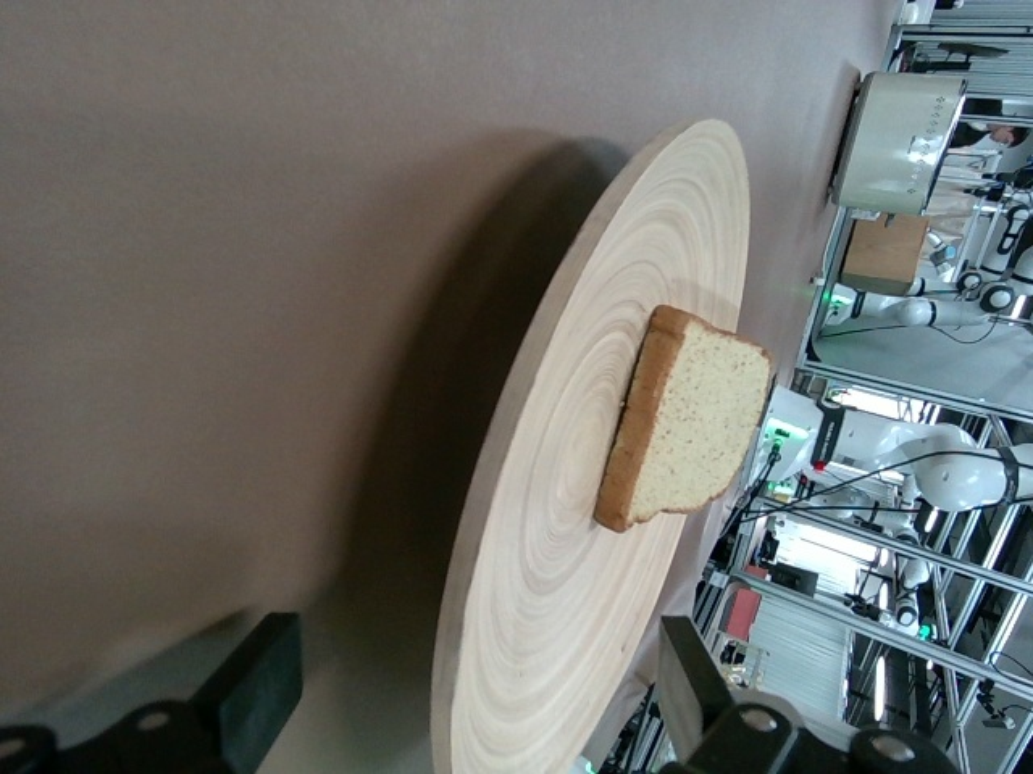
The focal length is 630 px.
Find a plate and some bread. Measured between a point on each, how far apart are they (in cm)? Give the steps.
Plate: pixel (551, 549), depth ≈ 27.1 cm
Bread: pixel (694, 411), depth ≈ 32.0 cm
Difference across the image ≈ 9.5 cm
Depth difference = 32.0 - 27.1 = 4.9 cm
Straight-line distance = √(difference across the image² + depth difference²) = √(9.5² + 4.9²) = 10.7 cm
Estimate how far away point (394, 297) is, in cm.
16.1
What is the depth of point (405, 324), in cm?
16.9
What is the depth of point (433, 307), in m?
0.18
